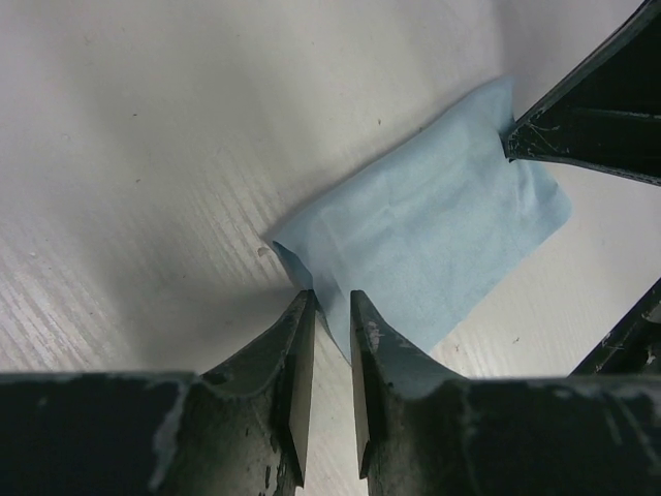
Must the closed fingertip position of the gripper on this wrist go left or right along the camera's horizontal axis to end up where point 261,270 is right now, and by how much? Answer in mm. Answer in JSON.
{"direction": "left", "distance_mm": 24}

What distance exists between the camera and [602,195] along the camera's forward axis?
0.754 ft

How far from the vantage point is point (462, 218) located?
18.3 centimetres

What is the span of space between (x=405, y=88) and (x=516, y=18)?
0.255 feet

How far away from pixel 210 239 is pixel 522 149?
0.142 metres

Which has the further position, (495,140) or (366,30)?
(495,140)

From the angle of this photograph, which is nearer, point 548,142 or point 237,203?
point 237,203

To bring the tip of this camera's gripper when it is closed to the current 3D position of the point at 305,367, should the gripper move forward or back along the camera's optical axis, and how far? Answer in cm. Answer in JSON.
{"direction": "back", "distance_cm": 5.2}

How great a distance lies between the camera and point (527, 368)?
21.0cm

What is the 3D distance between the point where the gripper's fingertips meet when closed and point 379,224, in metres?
0.038

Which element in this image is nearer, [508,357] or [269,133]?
[269,133]

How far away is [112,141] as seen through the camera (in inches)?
4.76

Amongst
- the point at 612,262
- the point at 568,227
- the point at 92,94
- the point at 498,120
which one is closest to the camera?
the point at 92,94

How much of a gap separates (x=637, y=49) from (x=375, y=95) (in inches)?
3.53

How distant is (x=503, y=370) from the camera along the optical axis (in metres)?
0.202

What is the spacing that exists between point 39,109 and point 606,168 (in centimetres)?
19.6

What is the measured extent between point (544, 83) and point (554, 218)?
0.227 ft

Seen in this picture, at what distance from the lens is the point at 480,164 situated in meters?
0.186

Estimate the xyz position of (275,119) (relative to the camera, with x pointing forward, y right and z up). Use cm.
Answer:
(14.3, -2.2, 4.5)

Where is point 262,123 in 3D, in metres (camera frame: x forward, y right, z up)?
(0.141, -0.026, 0.043)

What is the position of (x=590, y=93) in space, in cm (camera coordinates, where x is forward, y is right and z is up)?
(15.1, 9.6, 5.8)

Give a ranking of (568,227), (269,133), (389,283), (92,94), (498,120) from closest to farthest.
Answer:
(92,94) < (269,133) < (389,283) < (498,120) < (568,227)

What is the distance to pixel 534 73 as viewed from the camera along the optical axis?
0.199m

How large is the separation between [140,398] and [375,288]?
13.6cm

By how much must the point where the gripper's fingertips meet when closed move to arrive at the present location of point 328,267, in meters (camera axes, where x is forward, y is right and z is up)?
(0.006, -0.001, 0.012)

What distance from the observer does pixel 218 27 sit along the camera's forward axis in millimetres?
132

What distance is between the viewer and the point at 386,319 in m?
0.168
